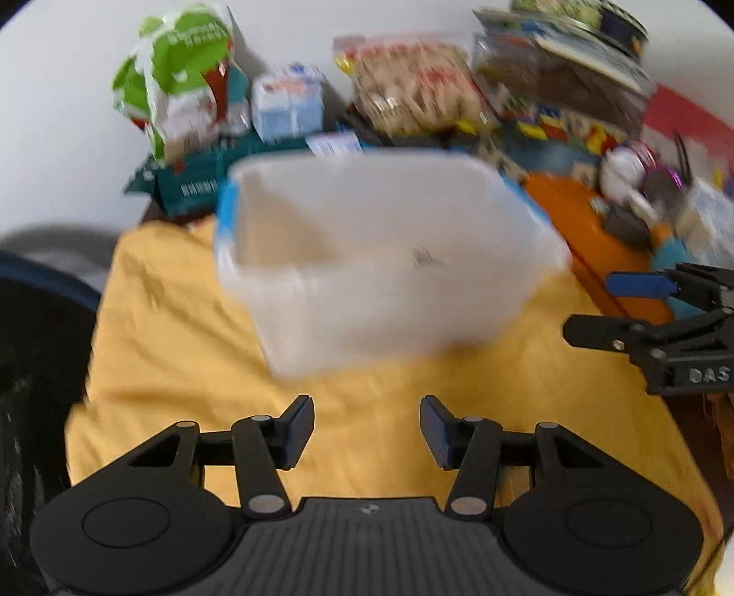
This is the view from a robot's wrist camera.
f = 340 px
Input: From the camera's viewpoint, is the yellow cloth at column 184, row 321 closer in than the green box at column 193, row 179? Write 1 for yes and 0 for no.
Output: 1
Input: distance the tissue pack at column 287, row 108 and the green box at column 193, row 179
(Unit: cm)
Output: ~18.2 cm
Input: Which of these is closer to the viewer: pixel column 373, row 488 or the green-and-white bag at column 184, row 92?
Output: Pixel column 373, row 488
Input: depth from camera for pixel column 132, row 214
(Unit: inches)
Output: ~24.9 in
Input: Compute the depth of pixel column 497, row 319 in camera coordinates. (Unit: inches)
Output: ~12.0 in
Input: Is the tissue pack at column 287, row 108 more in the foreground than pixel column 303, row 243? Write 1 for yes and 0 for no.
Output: 0
